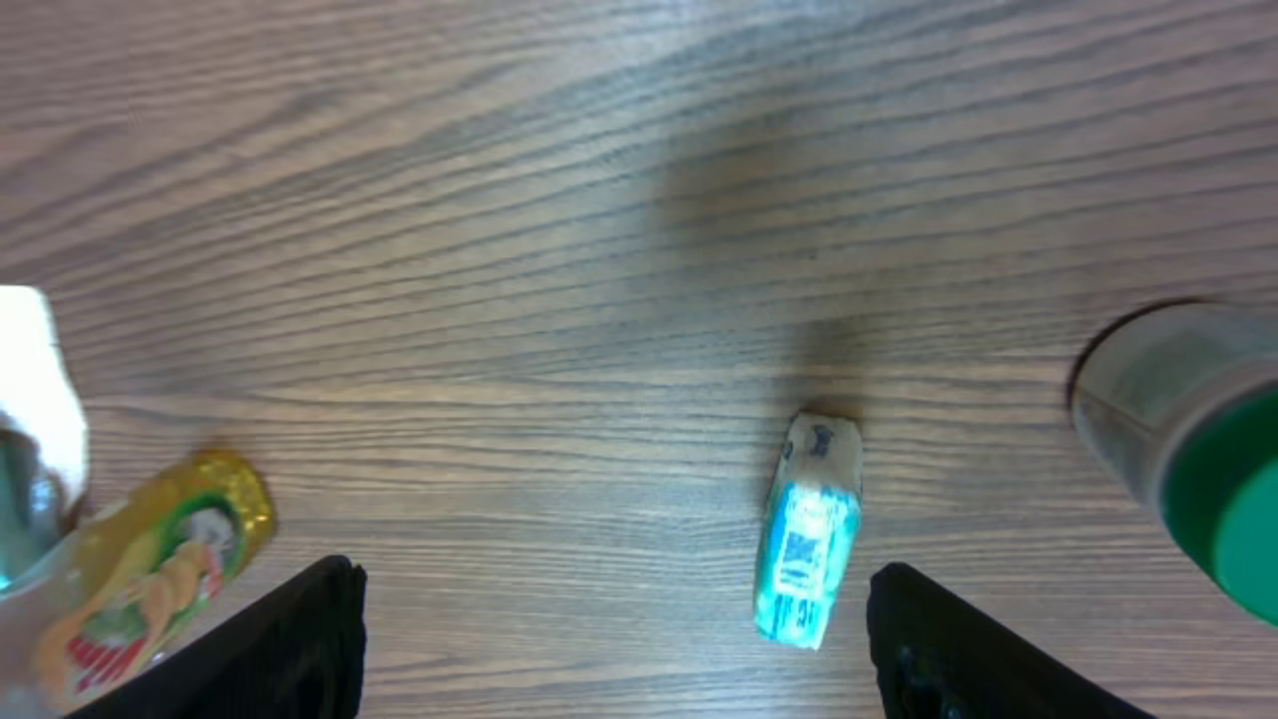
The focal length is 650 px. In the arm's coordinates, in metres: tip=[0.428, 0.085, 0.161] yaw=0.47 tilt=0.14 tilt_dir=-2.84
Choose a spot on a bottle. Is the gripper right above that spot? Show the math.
Bottle: pixel (1173, 396)
Spot straight below the gripper: (694, 280)
Error right in the picture ≈ 0.142 m
Error up in the picture ≈ -0.013 m
Picture right, in the arm's axes = (cos(yaw), sin(yaw)) = (cos(0.47), sin(0.47)) = (0.892, 0.453)
Picture up, in the arm's axes = (-sin(yaw), cos(yaw)) = (-0.453, 0.892)
Move = error right × picture right + error up × picture up = 0.142 × (0.892, 0.453) + (-0.013) × (-0.453, 0.892) = (0.133, 0.053) m
New position = tip + move = (0.428, 0.085) + (0.133, 0.053) = (0.561, 0.138) m
Distance to move = √(0.133² + 0.053²) = 0.143 m
Lined up (within 0.02 m)? 0.143 ≥ 0.02, so no
